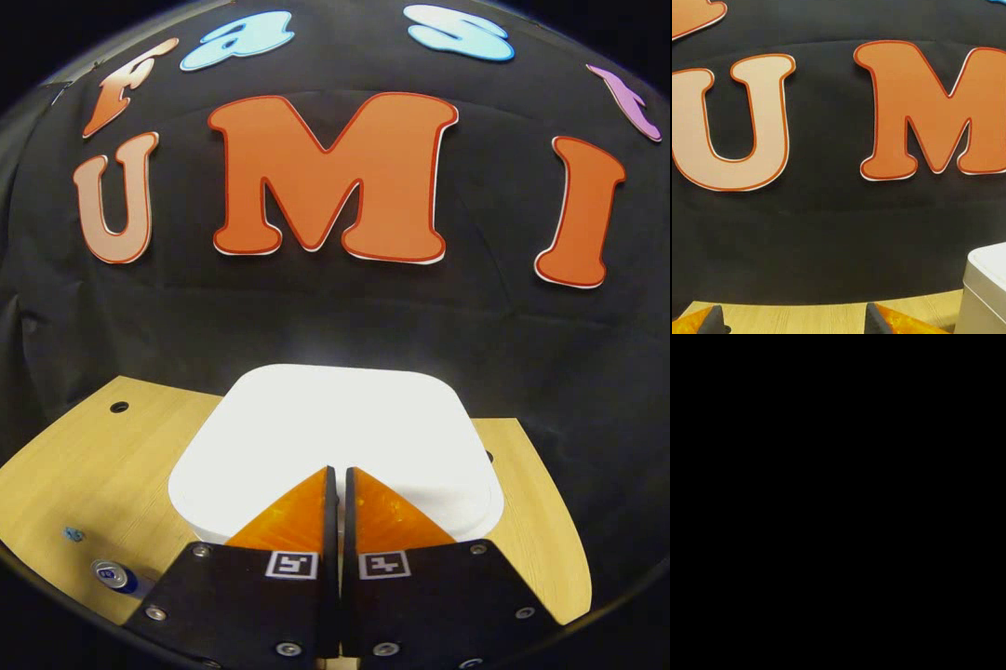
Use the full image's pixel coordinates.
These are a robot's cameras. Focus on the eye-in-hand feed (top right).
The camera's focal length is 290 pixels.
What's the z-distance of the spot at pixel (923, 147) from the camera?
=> 0.548m.
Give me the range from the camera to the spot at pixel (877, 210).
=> 0.572m.
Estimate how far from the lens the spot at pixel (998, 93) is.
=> 0.527m.
